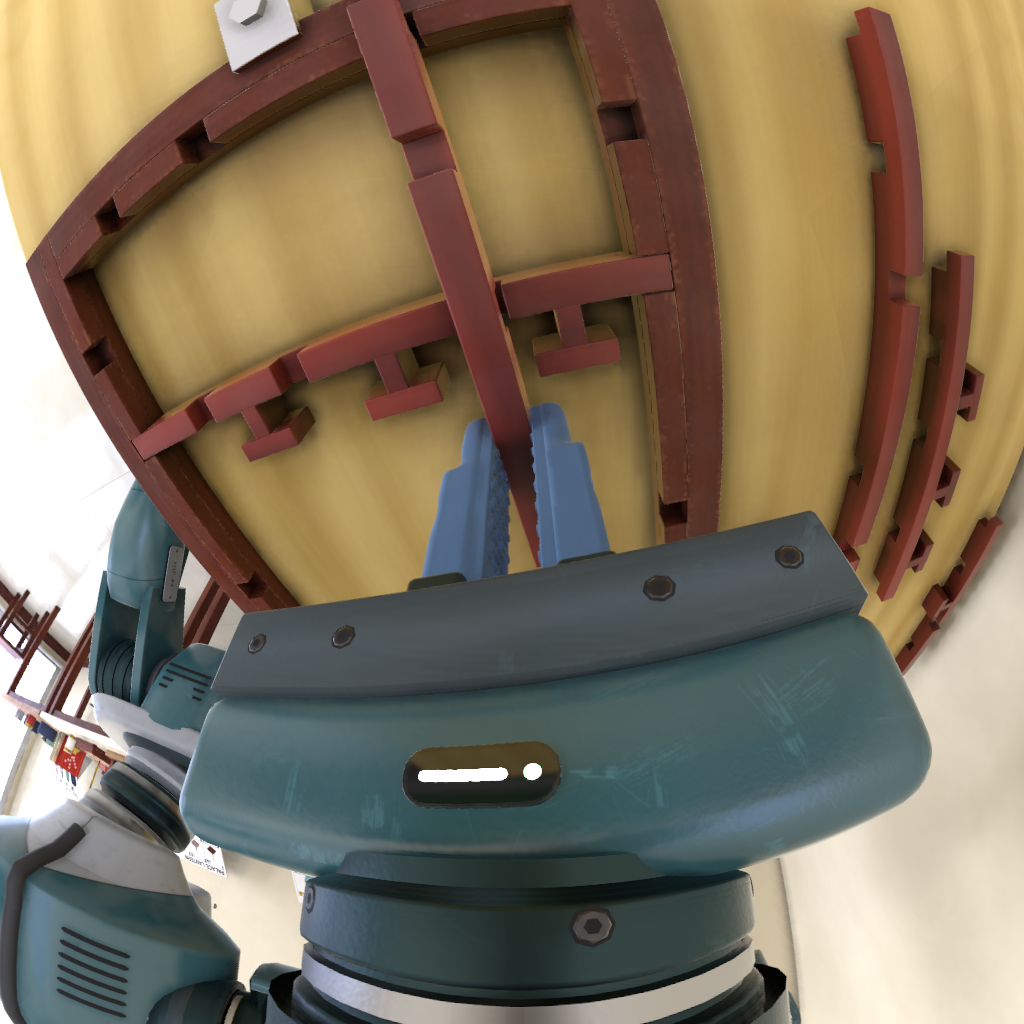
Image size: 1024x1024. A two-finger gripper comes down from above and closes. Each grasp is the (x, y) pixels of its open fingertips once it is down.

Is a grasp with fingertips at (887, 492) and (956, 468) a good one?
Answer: Yes

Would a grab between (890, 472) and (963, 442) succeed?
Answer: Yes

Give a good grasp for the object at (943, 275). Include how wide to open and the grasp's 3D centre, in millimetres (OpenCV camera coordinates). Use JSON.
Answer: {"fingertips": [[901, 459], [959, 440]], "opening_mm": 56, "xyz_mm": [241, -36, 168]}

